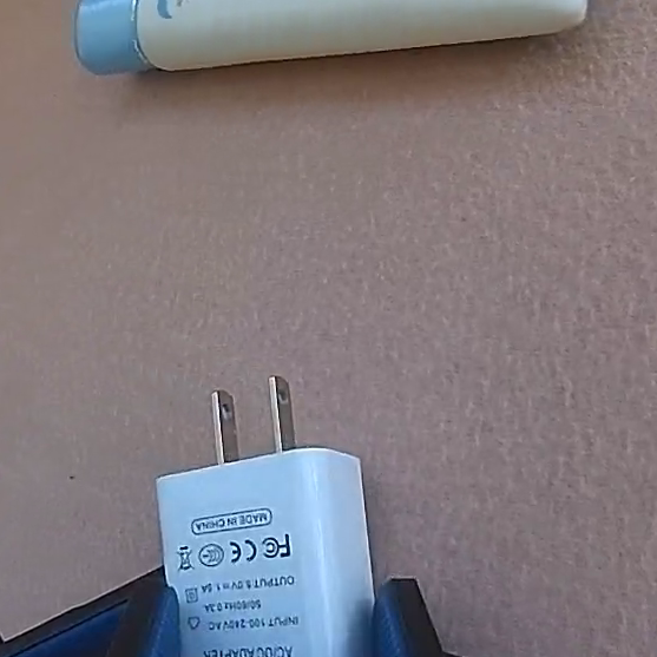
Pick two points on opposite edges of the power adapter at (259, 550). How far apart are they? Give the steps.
Real size ≈ 3.6 cm
Edges: (164, 561), (366, 539)
Size in the image = √((366 - 164)² + (561 - 539)²) = 203 px
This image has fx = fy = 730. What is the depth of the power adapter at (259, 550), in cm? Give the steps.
Distance from the camera = focal length × real size / size in the image = 730 × 3.6 / 203 = 12.9 cm
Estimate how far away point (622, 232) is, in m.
0.120
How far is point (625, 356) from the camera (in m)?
0.117
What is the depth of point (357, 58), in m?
0.161
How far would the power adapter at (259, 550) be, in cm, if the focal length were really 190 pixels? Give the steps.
Distance from the camera = focal length × real size / size in the image = 190 × 3.6 / 203 = 3.4 cm
